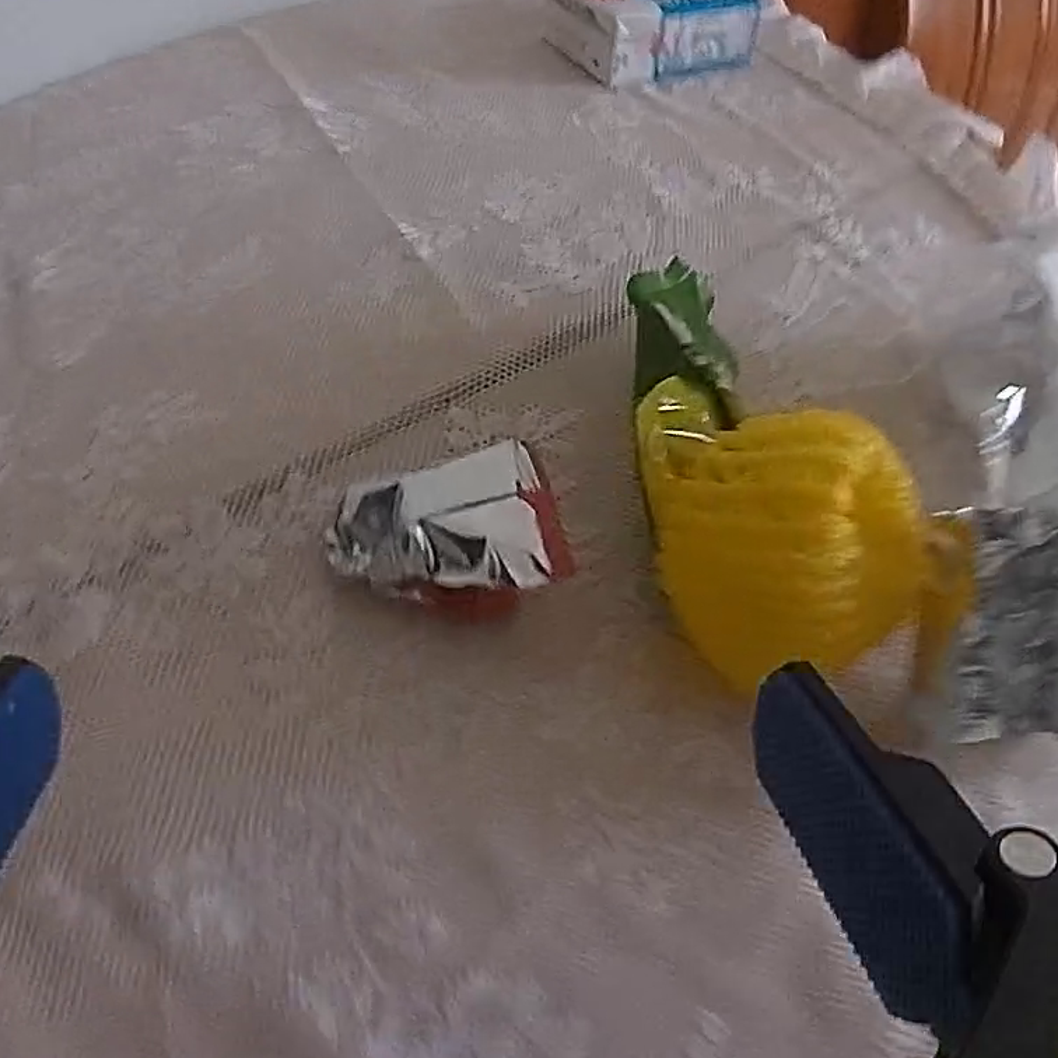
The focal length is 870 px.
> gripper aperture needed for the foil wad near x=462, y=532, in cm? Round it. Tell me briefly.
The physical width of the foil wad near x=462, y=532 comes out to 4 centimeters.
> how far away is the blue-and-white box near x=626, y=20 from the foil wad near x=462, y=532
In cm, please. Round it. Tell me briefly.
The foil wad near x=462, y=532 and the blue-and-white box near x=626, y=20 are 29 centimeters apart.
> Longest side of the foil wad near x=462, y=532 — how long, in cm? Round it. Tell me briefly.
Measured end to end, the foil wad near x=462, y=532 is approximately 6 centimeters.
> Find the depth of the foil wad near x=462, y=532. In cm, please. Round it. Tell me briefly.
Along the camera's viewing axis, the foil wad near x=462, y=532 is 22 centimeters out.
